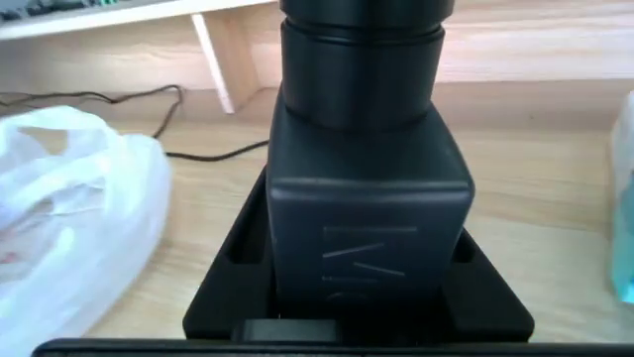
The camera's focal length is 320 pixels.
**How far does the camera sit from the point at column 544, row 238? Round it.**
Approximately 27 centimetres

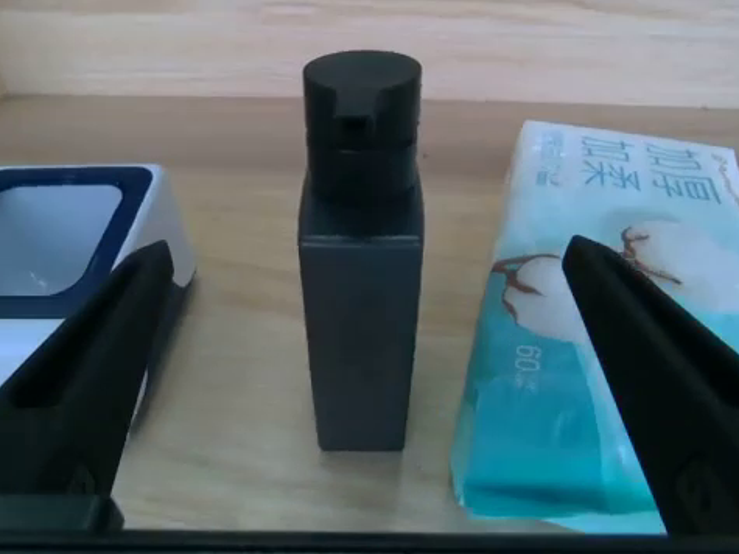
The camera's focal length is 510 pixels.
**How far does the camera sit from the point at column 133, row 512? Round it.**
Approximately 18 centimetres

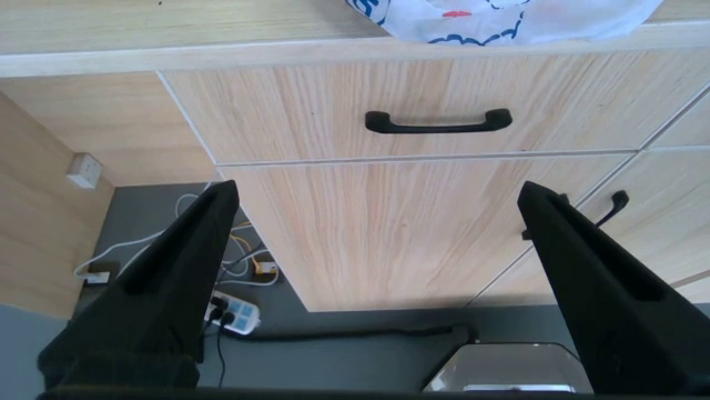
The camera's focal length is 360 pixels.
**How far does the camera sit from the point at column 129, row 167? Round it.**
Approximately 111 centimetres

